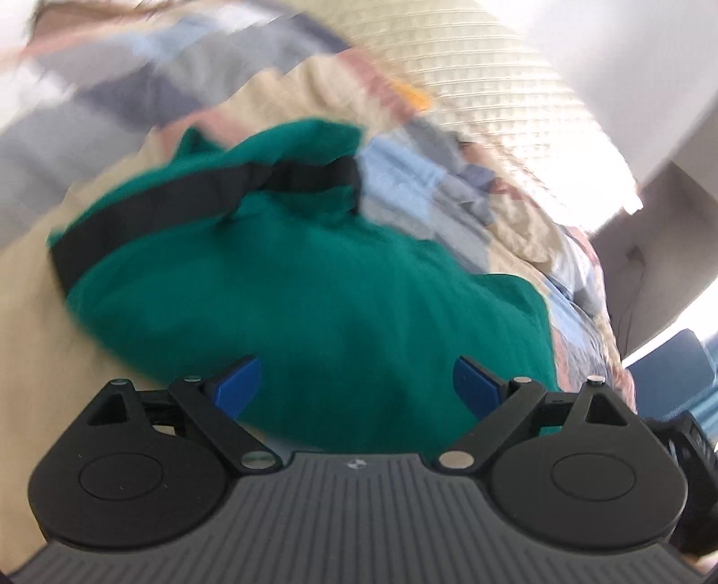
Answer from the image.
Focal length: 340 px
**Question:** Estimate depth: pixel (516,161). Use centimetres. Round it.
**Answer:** around 113cm

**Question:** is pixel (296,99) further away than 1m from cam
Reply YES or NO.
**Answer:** NO

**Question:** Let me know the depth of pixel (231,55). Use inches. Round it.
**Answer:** around 20in

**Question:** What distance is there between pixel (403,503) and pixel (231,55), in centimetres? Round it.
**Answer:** around 72cm

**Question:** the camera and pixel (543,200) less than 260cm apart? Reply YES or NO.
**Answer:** YES

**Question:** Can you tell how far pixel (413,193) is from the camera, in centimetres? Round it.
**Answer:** around 66cm

